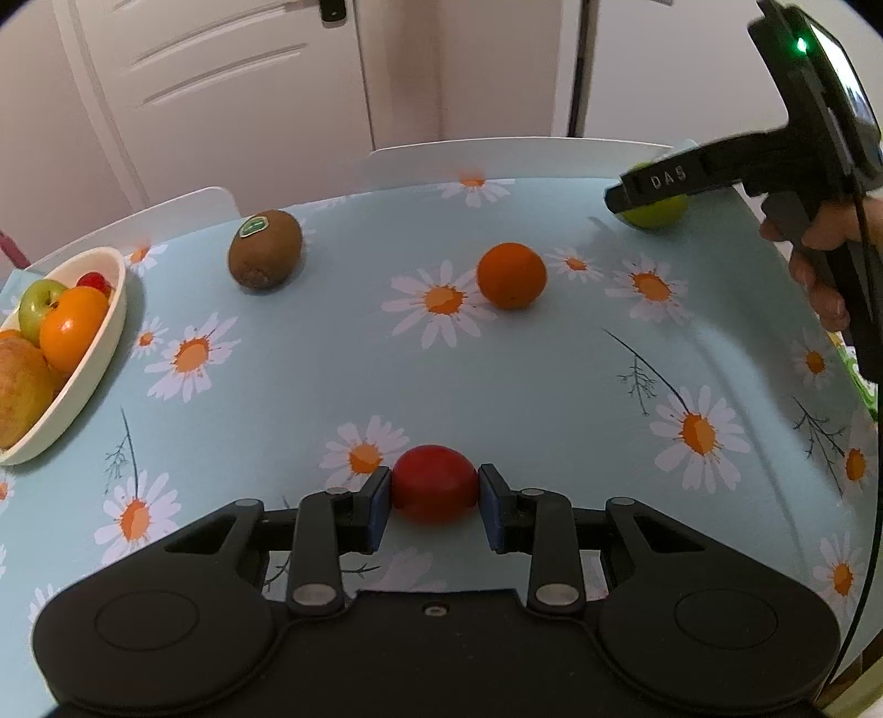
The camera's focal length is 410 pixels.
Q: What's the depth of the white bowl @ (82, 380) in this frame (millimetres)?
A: 177mm
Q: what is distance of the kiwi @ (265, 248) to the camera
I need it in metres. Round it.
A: 0.22m
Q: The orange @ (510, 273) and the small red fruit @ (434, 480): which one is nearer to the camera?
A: the small red fruit
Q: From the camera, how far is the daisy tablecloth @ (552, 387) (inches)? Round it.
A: 8in
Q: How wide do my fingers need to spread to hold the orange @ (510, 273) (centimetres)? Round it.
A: 4cm
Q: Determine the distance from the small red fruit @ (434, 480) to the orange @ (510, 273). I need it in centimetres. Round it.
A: 12cm
